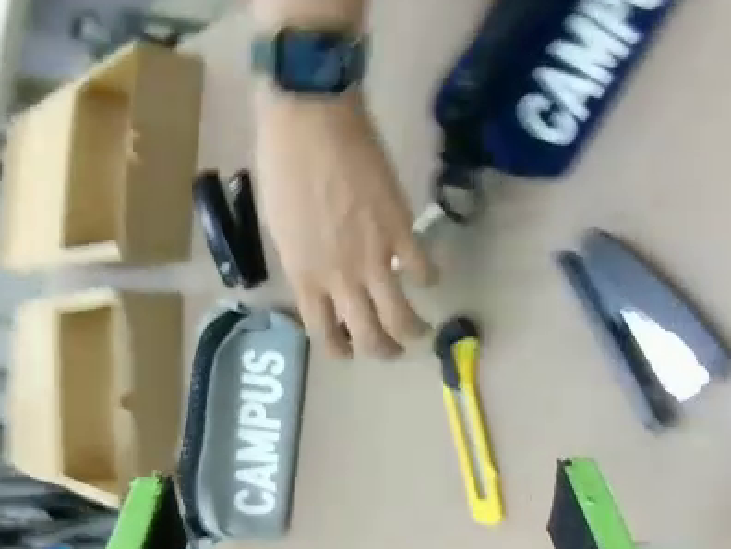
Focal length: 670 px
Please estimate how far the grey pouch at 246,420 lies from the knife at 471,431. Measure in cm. 21.5
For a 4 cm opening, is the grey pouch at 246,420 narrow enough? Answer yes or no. No
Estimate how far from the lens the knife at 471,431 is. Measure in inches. 18.2
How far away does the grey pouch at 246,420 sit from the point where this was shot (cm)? 58.8
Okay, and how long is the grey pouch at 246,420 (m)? 0.208
